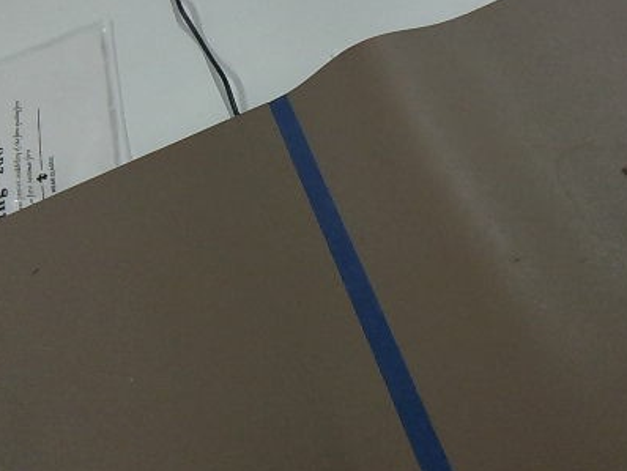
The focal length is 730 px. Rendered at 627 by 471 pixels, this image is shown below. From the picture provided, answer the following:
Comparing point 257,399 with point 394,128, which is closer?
point 257,399

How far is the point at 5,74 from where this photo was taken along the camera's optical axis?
590 mm

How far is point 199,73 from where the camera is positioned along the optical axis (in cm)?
53.9

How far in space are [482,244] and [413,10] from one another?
0.275 m

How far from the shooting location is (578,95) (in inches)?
12.55

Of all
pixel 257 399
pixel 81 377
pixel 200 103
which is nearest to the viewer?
pixel 257 399

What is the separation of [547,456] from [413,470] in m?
0.047

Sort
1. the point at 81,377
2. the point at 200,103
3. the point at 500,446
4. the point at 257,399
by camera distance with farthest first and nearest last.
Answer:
1. the point at 200,103
2. the point at 81,377
3. the point at 257,399
4. the point at 500,446

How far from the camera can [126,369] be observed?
1.031 feet

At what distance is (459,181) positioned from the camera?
0.313 m

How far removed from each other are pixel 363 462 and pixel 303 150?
0.476 feet

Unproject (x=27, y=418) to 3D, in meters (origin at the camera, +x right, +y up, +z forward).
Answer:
(-0.118, -0.076, 0.316)

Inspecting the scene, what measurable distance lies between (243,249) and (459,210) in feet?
0.315

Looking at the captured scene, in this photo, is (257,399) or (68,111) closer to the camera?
(257,399)

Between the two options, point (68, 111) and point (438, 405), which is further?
point (68, 111)

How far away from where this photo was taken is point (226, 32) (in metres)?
0.554

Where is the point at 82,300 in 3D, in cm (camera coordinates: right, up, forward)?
(-10.3, -2.9, 33.8)

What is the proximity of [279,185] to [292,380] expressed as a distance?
93 mm

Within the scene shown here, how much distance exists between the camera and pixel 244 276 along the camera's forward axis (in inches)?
12.61

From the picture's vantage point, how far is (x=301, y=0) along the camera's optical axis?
0.549 metres

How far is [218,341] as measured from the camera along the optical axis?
309 mm

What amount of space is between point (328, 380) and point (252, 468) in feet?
0.140

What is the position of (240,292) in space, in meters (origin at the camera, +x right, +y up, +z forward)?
(-0.031, -0.024, 0.317)
